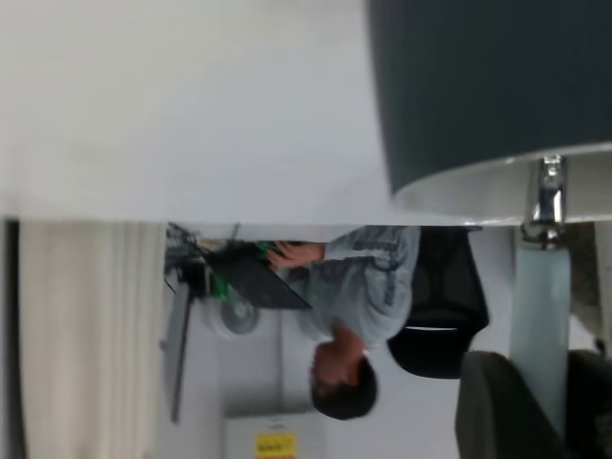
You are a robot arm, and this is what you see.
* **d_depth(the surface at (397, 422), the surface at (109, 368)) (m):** 2.83
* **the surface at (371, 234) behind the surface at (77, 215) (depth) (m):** 1.19
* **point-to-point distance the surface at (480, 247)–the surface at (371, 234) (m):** 1.96
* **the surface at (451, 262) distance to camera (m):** 2.58
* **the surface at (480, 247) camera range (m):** 3.65
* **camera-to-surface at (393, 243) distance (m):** 1.93
